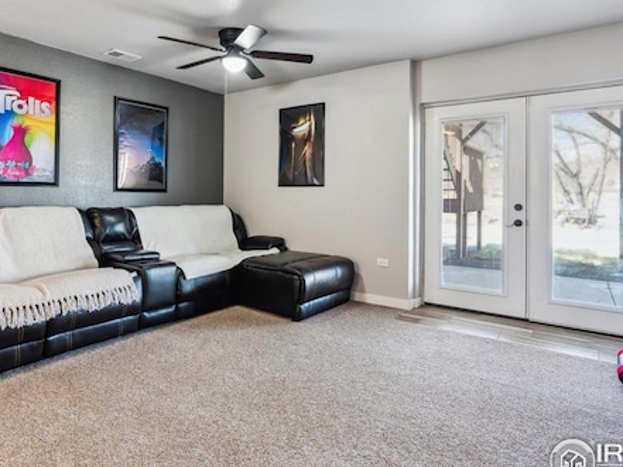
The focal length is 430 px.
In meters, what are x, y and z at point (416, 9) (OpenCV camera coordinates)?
(0.78, -1.70, 3.23)

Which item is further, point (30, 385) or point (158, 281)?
point (158, 281)

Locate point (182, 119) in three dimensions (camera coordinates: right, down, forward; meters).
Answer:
(-1.65, -1.46, 5.28)

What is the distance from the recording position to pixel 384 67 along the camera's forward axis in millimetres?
4589

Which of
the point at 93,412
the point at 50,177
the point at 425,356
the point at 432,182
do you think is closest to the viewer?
the point at 93,412

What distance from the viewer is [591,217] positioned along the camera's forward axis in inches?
154

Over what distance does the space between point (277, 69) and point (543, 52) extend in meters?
2.58

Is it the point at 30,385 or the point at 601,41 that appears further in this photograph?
the point at 601,41

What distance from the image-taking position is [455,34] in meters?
3.79

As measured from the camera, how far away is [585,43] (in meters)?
3.73

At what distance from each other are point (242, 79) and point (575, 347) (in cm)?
426

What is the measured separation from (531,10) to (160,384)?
12.2 ft

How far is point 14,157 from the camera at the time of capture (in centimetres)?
362

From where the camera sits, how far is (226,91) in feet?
18.7

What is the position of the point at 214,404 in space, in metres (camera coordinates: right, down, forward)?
(-0.55, 0.94, 2.39)

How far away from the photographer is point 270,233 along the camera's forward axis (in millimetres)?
5599

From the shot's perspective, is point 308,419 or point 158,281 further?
point 158,281

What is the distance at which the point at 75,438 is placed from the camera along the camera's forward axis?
6.51ft

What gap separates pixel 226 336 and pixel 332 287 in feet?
4.36

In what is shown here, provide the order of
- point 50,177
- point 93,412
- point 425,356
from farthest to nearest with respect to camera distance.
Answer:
point 50,177 > point 425,356 > point 93,412

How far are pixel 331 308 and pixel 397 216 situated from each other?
3.89ft

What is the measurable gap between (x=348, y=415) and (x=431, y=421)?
1.38 ft

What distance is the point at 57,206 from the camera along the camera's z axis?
3.93 m
